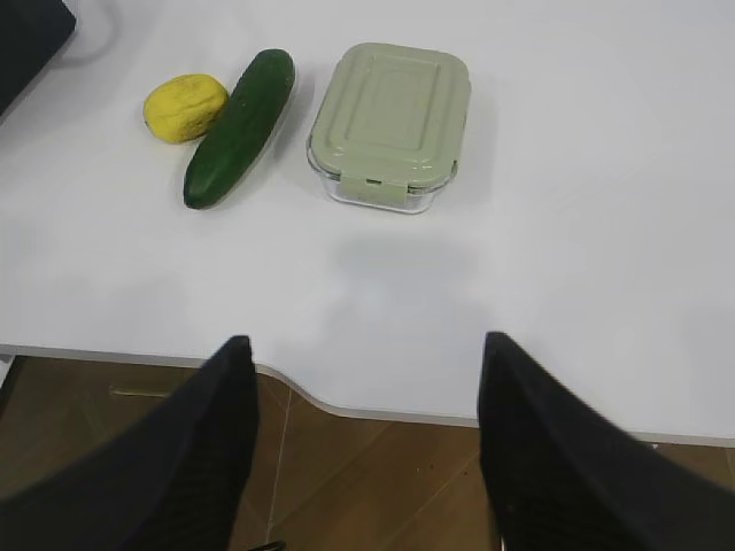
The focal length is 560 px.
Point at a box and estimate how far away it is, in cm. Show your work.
Location: (391, 121)
Endpoints: (317, 114), (463, 139)
Apparent size = sqrt((463 - 317)^2 + (139 - 114)^2) = 148 px
Physical size: about 10.5 cm
Depth = focal length * physical size / apparent size = 560 * 10.5 / 148 = 39.7 cm
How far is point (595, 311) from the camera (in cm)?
37.9
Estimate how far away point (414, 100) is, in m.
0.406
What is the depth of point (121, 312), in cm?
36.5
